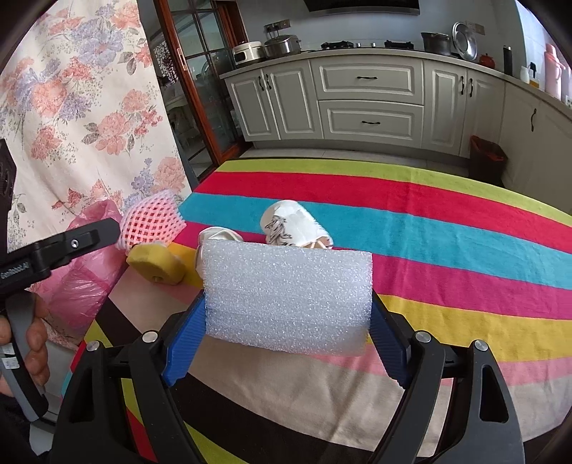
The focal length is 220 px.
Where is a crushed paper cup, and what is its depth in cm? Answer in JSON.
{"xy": [286, 223], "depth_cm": 18.3}
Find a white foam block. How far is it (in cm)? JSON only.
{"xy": [285, 298], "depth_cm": 10.1}
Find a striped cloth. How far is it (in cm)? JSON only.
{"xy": [471, 260], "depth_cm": 16.7}
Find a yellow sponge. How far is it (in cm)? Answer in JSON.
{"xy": [153, 261], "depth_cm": 19.9}
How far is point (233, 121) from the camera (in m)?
1.917
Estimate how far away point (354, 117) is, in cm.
132.5
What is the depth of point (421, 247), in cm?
19.5
